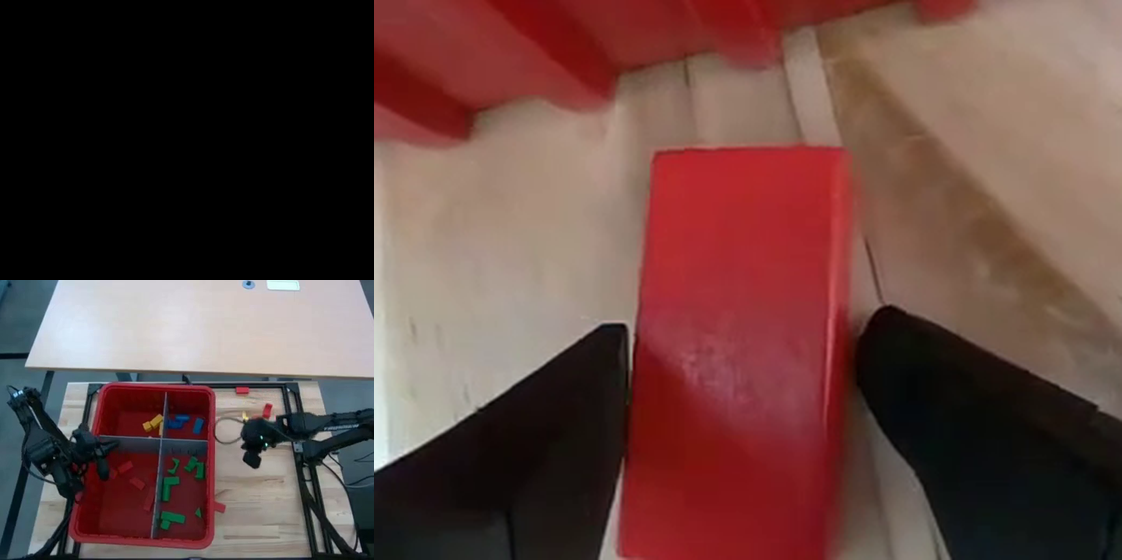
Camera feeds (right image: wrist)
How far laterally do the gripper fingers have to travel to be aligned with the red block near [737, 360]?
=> 0.7 centimeters to the left
